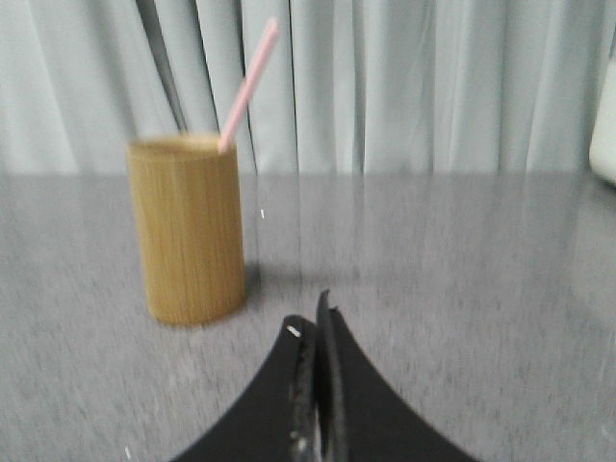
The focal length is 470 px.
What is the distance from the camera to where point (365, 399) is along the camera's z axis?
0.076m

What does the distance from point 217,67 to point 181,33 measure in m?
0.070

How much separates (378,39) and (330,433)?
2.307 ft

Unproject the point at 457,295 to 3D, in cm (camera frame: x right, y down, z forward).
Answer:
(12.8, 6.3, 39.8)

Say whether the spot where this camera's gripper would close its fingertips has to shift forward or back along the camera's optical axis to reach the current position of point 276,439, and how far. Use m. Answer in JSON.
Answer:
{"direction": "back", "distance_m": 0.051}

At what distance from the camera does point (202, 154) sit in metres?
0.330

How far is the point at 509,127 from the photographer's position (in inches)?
29.06

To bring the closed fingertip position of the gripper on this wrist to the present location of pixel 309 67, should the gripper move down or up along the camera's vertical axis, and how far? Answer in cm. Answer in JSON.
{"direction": "up", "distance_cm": 26.4}

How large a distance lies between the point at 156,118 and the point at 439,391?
63.8cm

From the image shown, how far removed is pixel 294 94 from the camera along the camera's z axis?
0.754 m

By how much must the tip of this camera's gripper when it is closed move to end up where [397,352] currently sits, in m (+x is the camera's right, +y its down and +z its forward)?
(0.061, 0.059, 0.210)

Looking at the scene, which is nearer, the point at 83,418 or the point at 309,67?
the point at 83,418

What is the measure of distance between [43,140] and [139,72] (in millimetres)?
220

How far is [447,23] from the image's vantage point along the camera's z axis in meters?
0.689

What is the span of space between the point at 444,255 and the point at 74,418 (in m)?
0.345

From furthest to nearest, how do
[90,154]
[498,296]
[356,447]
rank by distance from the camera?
[90,154] → [498,296] → [356,447]

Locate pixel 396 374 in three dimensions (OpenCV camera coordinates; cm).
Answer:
(5.8, 9.9, 30.5)

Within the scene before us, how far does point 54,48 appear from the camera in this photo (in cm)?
74.8

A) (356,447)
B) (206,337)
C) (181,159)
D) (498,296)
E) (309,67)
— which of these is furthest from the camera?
(309,67)

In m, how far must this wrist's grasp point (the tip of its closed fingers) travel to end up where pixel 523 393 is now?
0.223

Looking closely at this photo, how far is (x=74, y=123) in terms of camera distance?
0.796 m

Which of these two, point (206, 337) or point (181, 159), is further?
point (206, 337)

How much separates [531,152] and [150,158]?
0.619m

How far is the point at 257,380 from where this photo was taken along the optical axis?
8.3 centimetres

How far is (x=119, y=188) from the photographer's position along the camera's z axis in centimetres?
74.6

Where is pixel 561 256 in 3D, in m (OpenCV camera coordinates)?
(0.249, 0.036, 0.463)
